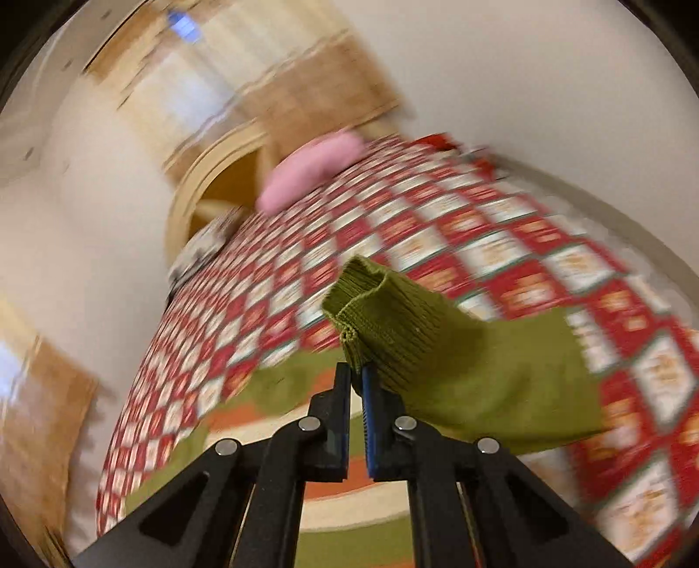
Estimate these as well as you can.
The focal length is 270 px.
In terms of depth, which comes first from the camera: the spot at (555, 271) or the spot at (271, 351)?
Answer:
spot at (555, 271)
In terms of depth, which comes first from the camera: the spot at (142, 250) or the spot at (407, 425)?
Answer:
spot at (407, 425)
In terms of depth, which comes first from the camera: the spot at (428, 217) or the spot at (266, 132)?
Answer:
spot at (428, 217)
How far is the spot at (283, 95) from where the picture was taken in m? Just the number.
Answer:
1.16
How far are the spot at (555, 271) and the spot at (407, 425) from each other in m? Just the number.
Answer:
0.33
